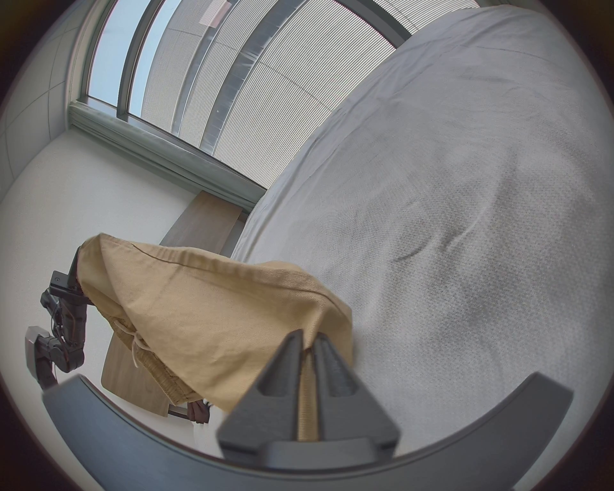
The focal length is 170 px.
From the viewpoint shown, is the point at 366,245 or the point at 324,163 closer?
the point at 366,245

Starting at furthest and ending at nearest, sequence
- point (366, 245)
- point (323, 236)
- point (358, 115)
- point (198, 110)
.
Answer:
point (198, 110) > point (358, 115) > point (323, 236) > point (366, 245)

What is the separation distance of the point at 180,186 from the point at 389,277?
1.650 m

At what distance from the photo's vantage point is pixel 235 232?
1.247 meters

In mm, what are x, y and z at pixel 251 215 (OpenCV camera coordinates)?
(-419, -229, 1212)

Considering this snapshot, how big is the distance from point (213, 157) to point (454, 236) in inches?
59.36

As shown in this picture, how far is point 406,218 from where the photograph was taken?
11.2cm

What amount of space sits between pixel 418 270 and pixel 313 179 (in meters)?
0.312

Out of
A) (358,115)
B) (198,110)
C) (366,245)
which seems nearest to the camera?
(366,245)

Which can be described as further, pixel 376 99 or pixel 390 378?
pixel 376 99

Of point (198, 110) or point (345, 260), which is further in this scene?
point (198, 110)

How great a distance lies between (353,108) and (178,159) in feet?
4.108

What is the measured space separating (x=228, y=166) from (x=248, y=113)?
0.448 m

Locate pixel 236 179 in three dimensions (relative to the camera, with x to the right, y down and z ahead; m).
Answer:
(-0.531, -0.502, 1.157)

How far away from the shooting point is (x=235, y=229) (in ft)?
4.132

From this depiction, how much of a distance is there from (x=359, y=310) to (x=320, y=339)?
4.9 centimetres

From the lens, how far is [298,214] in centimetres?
32.8

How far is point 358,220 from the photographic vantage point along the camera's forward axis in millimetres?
161

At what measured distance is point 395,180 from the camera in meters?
0.138

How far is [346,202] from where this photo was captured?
0.644 ft

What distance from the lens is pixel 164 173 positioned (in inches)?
42.03

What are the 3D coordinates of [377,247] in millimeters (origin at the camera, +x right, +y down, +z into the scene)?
(57, 1, 126)

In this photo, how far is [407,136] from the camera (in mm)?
146
